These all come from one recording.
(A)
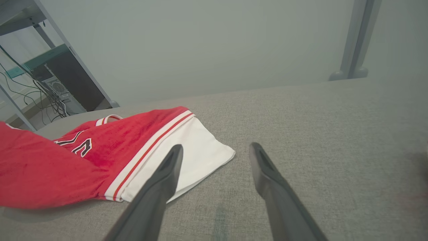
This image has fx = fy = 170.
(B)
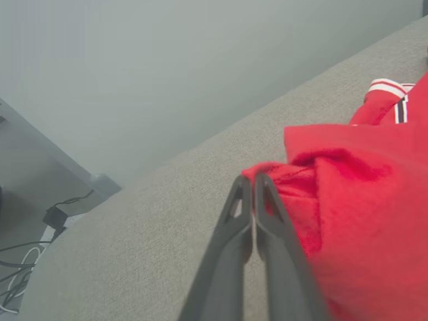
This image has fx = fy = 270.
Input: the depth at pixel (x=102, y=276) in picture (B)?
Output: 29.5 cm
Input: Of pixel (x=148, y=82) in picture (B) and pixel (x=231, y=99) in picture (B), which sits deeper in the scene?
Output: pixel (x=231, y=99) in picture (B)
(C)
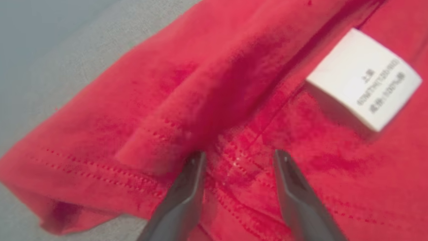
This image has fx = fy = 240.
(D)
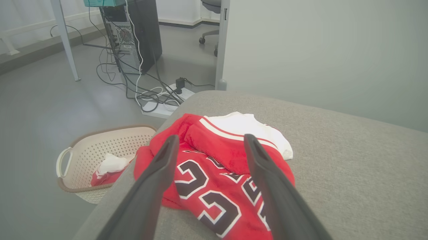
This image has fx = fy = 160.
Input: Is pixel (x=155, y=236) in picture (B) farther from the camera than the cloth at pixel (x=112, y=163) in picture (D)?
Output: no
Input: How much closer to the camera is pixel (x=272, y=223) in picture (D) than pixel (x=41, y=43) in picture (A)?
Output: 134.9 cm
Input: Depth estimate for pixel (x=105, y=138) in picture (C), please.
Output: 11.1 cm
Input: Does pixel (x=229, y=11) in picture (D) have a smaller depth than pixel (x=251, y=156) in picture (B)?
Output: no
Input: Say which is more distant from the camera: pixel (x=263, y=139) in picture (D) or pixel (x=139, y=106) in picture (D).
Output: pixel (x=139, y=106) in picture (D)
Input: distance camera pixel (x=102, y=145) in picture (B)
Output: 60.6 cm
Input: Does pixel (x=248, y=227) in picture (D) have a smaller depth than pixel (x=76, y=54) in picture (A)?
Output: yes
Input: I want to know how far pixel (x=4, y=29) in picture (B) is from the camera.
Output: 42.2 cm
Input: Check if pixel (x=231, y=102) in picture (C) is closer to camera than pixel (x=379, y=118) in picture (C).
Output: no
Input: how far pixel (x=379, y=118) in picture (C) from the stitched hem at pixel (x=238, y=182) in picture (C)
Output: 5.9 cm
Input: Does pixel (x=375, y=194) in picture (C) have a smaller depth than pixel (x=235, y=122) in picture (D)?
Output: yes
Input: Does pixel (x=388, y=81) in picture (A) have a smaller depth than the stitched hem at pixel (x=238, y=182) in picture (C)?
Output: no
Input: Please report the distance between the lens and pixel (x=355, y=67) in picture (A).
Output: 49.2 cm
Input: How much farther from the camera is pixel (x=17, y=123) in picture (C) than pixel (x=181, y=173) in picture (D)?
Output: 3.0 cm
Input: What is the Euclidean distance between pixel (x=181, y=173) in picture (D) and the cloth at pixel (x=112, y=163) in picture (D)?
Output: 52.1 cm
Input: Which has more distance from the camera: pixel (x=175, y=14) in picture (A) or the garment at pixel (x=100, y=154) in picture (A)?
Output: pixel (x=175, y=14) in picture (A)
